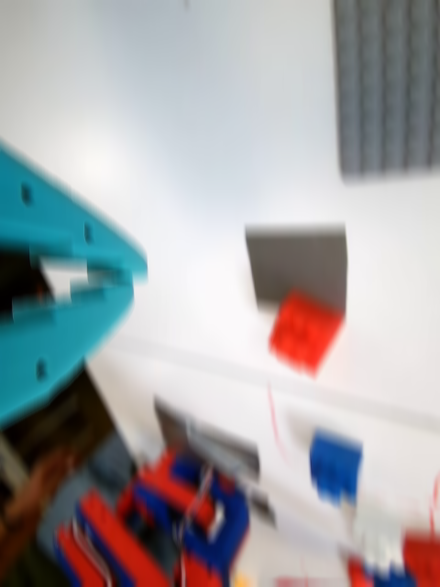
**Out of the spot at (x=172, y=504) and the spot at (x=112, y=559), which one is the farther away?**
the spot at (x=172, y=504)

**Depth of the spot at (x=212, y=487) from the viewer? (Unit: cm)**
31.0 cm

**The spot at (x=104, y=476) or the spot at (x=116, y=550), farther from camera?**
the spot at (x=104, y=476)

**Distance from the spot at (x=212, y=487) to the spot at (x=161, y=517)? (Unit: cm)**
5.3 cm

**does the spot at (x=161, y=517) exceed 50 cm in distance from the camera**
no

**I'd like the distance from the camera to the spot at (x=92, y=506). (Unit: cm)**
29.7 cm

